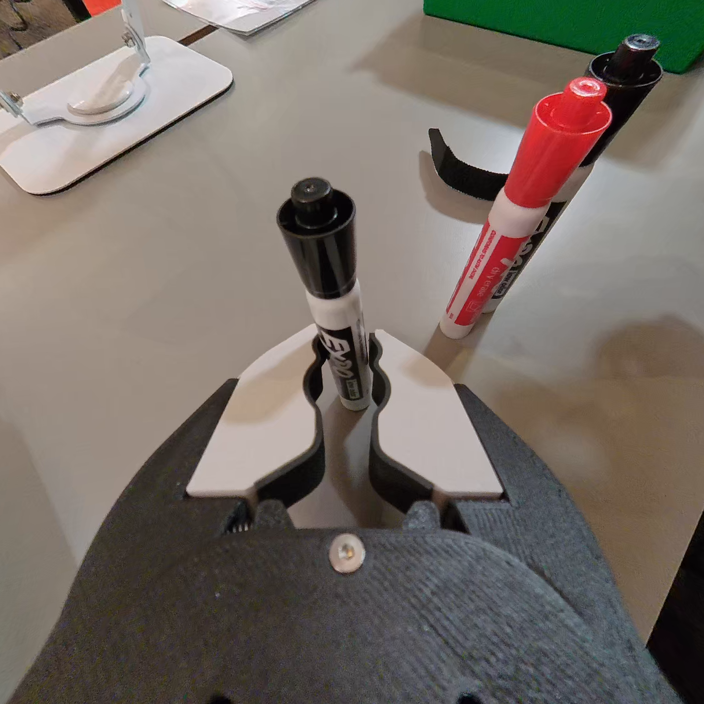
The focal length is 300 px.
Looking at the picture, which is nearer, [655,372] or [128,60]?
[655,372]

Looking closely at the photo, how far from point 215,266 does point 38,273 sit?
135 millimetres

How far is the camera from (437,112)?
266 millimetres

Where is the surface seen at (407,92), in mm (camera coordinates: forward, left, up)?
(280, -53, 246)

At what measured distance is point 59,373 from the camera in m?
0.19

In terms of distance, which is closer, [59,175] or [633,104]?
[633,104]

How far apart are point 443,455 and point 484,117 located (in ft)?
1.02

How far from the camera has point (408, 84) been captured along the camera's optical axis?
0.935 feet

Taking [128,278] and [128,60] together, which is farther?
[128,60]

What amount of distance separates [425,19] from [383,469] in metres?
0.48

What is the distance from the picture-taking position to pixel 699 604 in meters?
0.20

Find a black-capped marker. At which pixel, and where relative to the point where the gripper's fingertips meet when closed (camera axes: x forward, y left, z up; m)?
(323, 266), offset (-0.071, 0.005, 0.012)

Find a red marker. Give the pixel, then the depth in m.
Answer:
(533, 183), 0.087 m

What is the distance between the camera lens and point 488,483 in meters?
0.07

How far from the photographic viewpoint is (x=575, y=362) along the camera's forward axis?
0.17 meters

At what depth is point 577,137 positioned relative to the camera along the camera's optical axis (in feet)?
0.24

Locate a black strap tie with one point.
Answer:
(457, 167)

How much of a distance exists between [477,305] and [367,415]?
81mm

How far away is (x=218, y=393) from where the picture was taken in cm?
9.0

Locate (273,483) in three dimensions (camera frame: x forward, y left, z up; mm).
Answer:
(65, 17, -29)
